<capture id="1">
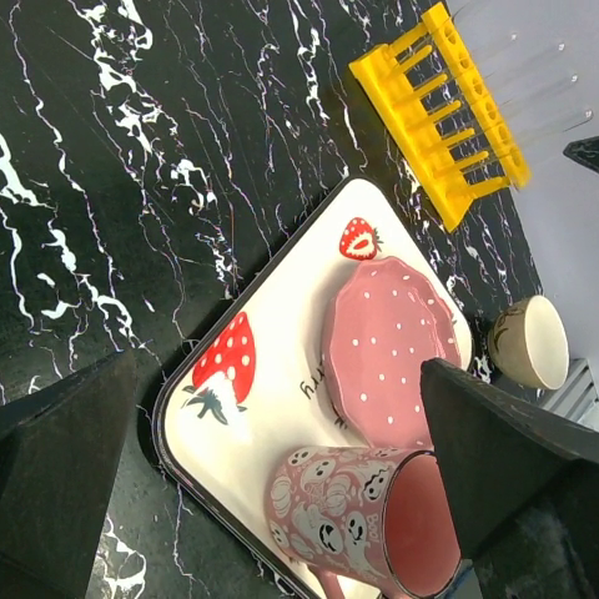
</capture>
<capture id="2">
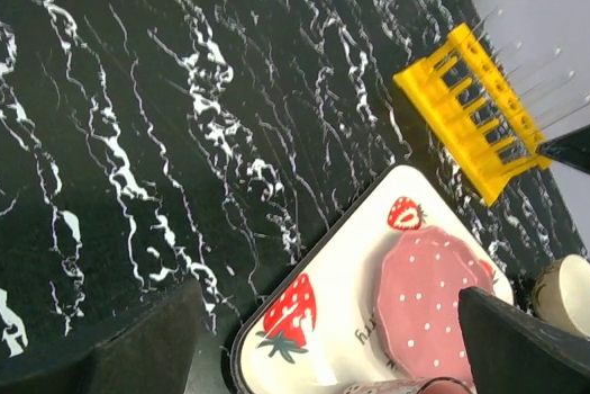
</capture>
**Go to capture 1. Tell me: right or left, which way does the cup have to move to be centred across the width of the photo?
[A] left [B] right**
[A] left

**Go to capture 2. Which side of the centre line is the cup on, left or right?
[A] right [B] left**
[A] right

